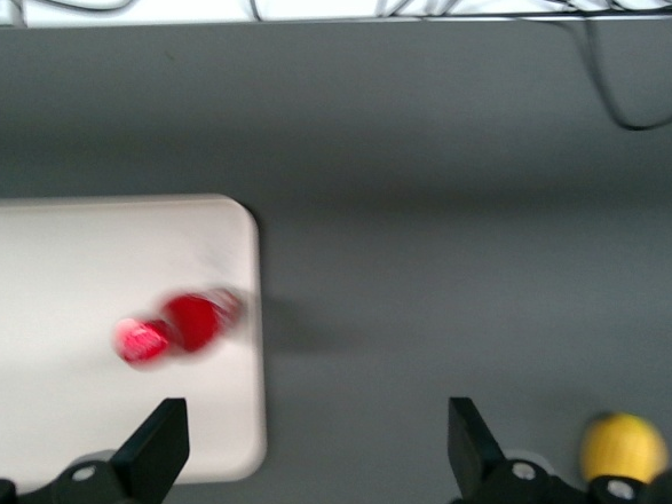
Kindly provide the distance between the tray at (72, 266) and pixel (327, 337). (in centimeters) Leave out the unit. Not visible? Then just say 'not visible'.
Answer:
25.4
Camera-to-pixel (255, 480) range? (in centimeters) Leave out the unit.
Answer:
42.6
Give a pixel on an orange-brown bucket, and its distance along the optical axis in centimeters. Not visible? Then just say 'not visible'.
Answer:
not visible
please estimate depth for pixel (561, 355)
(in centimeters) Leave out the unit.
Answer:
44.4
